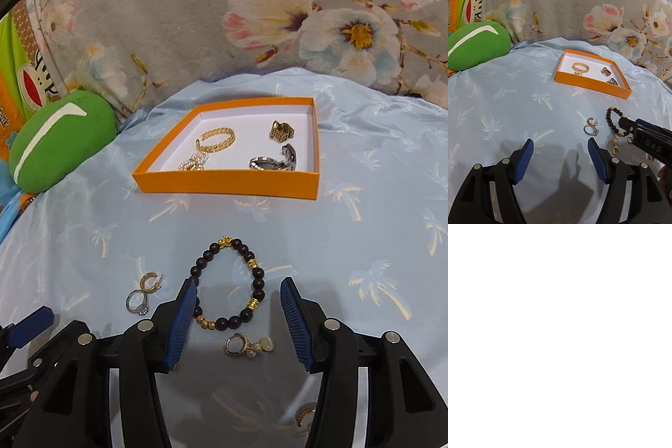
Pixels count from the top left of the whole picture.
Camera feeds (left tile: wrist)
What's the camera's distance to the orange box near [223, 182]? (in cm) 20.4 cm.
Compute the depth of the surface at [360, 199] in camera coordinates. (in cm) 17.1 cm.
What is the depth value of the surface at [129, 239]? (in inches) 8.0 in.
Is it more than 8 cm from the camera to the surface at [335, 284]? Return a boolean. True
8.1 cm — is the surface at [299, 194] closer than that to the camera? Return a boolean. False
